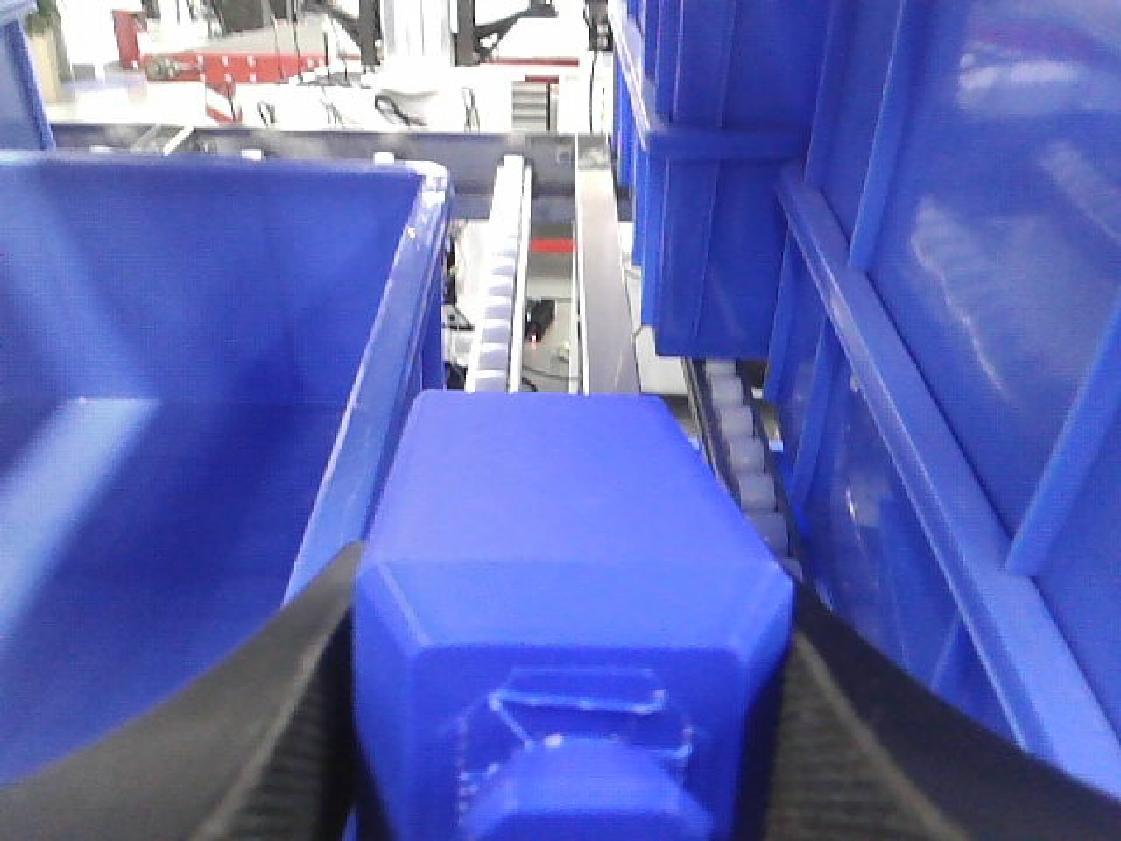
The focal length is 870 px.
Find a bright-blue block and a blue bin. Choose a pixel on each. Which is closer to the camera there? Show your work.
Bright-blue block: pixel (573, 608), depth ≈ 8.2 cm
Blue bin: pixel (219, 325), depth ≈ 55.4 cm
Depths: 8.2 < 55.4
Closer: bright-blue block
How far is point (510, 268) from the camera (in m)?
0.767
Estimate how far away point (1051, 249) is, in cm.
25.6
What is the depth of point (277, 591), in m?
0.458
